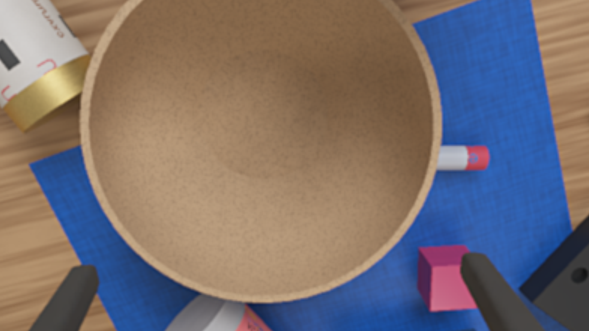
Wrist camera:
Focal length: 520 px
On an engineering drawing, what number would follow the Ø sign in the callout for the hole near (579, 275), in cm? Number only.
1
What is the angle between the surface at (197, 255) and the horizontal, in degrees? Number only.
78
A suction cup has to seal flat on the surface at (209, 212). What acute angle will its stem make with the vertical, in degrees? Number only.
49
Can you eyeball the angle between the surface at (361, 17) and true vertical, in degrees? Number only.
21
